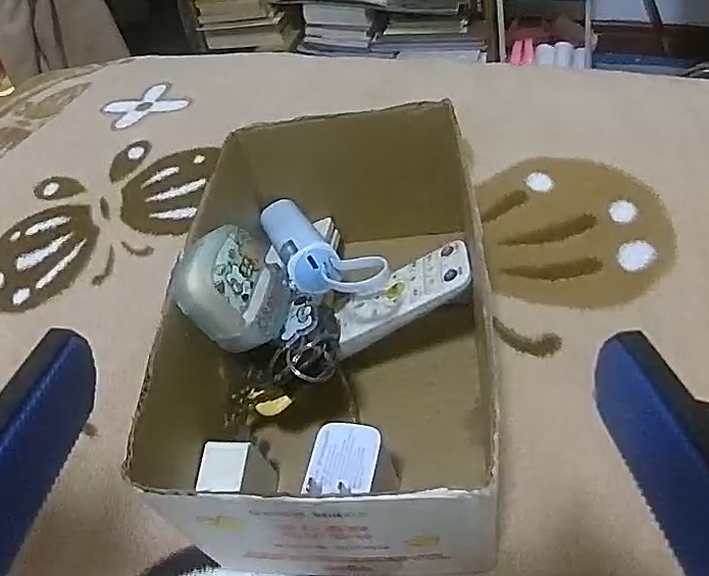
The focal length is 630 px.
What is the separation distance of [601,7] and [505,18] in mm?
351

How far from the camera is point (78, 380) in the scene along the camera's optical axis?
0.10m

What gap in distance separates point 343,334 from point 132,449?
0.15 metres

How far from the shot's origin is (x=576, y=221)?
43.5cm

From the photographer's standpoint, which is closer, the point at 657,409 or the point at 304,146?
the point at 657,409

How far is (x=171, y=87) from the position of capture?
67.5cm

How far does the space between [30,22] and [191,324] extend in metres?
1.28

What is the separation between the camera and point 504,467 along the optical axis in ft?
1.06

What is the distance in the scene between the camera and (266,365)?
0.34 m

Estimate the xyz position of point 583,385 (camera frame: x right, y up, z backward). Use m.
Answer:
(0.131, -0.060, -0.346)

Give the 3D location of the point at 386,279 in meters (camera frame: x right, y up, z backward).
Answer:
(0.018, 0.005, -0.360)

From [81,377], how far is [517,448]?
272mm

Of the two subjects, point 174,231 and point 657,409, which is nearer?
point 657,409

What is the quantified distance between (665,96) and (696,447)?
0.56m

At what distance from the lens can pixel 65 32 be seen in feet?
4.22

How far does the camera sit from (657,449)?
0.09m

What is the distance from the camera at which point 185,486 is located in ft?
0.95

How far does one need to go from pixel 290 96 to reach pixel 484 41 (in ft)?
2.58

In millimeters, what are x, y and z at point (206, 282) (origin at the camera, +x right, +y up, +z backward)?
(-71, 2, -297)

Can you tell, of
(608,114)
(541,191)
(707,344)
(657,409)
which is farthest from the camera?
(608,114)

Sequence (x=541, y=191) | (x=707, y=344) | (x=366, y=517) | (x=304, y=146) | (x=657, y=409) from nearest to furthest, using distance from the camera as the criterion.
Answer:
(x=657, y=409) < (x=366, y=517) < (x=707, y=344) < (x=304, y=146) < (x=541, y=191)

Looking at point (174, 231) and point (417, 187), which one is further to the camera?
point (174, 231)

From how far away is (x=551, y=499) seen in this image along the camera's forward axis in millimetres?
306
